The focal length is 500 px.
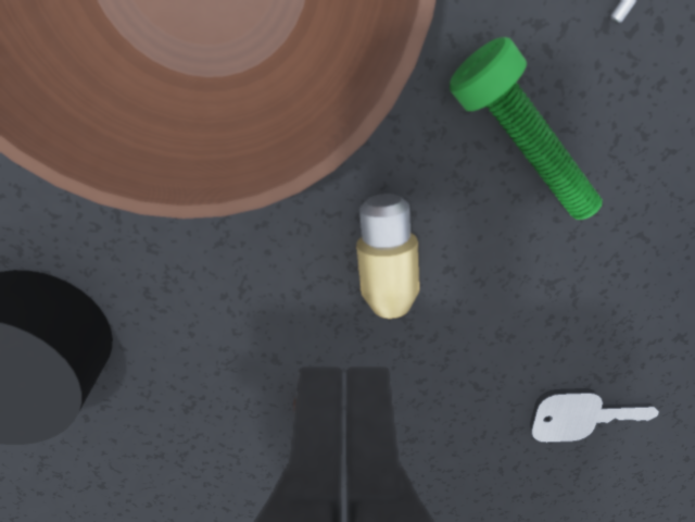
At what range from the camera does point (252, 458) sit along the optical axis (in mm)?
211

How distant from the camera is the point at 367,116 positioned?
0.103 meters

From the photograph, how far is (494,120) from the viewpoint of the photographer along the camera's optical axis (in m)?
0.148

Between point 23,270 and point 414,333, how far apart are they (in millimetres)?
134

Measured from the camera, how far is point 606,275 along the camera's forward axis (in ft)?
0.582

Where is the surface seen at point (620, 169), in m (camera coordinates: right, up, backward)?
(0.087, 0.029, -0.158)

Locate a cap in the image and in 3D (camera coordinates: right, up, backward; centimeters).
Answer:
[47,355], at (-8.7, -2.7, -14.5)

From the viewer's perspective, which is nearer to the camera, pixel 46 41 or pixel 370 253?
pixel 46 41

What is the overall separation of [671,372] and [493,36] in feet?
0.506

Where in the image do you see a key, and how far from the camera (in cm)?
(578,413), 20.5 cm

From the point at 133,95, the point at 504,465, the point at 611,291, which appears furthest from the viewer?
the point at 504,465

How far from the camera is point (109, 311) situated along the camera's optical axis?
0.172m

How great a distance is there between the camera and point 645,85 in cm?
14.6

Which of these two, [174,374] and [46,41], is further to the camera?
[174,374]

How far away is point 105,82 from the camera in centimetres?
12.4

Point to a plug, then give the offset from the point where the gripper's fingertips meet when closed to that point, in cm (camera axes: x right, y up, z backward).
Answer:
(388,256), offset (1.3, 2.5, -5.2)

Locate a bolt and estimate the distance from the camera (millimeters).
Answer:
[522, 122], 136 millimeters

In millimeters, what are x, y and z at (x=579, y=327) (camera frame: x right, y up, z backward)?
(87, -25, -188)

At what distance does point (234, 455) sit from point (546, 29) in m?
0.191

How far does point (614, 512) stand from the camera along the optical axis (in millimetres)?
244

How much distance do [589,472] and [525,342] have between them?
0.088m
